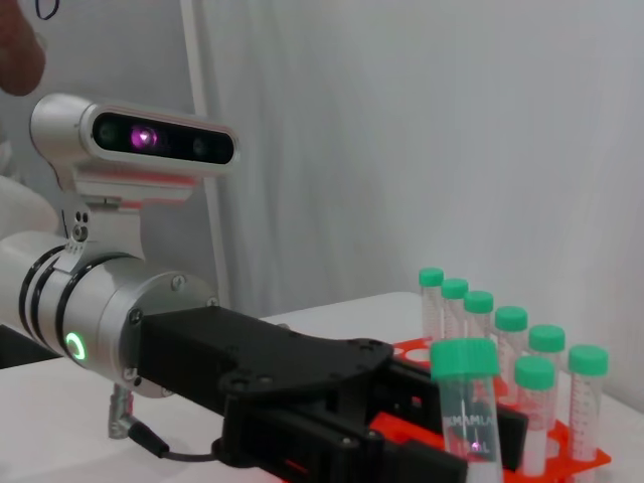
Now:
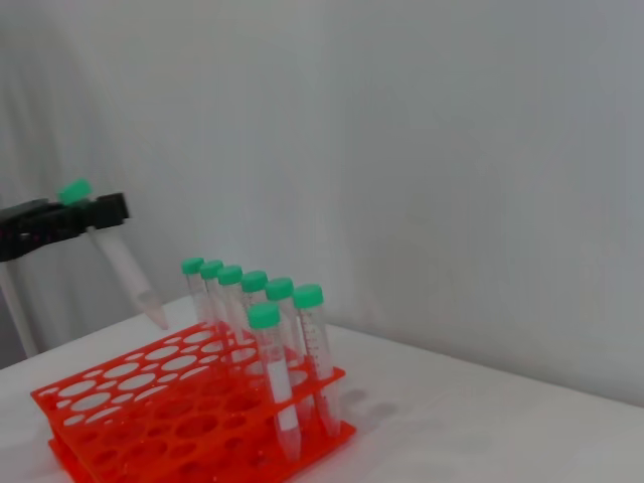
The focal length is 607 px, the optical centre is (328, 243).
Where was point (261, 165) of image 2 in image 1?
[515, 176]
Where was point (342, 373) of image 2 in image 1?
[607, 460]
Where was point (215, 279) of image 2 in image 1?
[459, 300]
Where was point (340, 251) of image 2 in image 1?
[596, 292]
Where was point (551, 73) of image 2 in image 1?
out of view
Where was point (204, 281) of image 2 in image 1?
[444, 298]
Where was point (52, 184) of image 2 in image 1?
[281, 150]
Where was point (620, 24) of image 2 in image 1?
out of view
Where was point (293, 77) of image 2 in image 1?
[587, 85]
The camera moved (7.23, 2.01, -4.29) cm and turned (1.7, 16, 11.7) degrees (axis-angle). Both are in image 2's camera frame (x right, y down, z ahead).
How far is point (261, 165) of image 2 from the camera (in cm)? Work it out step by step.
Match in image 1: (515, 176)
Lens distortion: small
Without the rotation = (515, 176) rotated by (-1.7, -16, -11.7) degrees = (326, 179)
Disparity in x = 326 − 261 = 65 px
Pixels from centre = 326 − 328 = -2 px
Depth = (focal length × move right − pixels from centre × move ahead) / disparity = (607 × 7.23 − (-2) × (-4.29)) / 65 = (4388.61 − 8.58) / 65 = 4380.03 / 65 = 67.4 cm
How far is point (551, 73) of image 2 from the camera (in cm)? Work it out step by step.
Match in image 1: out of view, so can't triangulate
Estimated depth ≈ 42.8 cm
